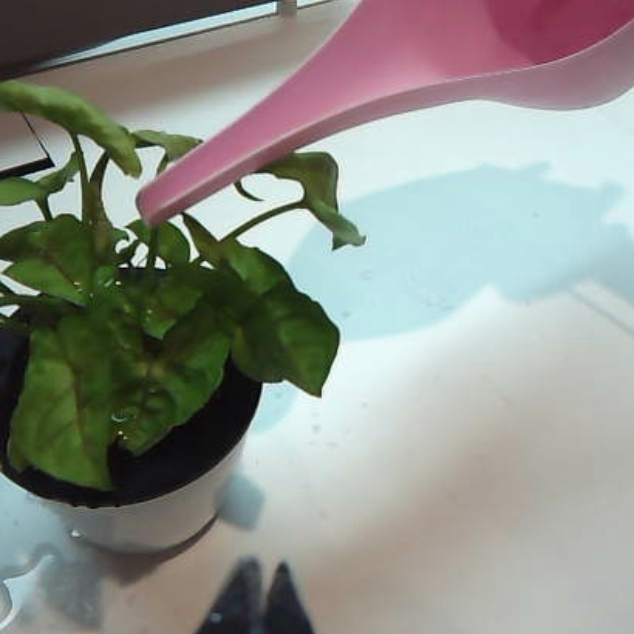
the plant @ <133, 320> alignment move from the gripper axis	2.6 inches to the left, 2.0 inches down
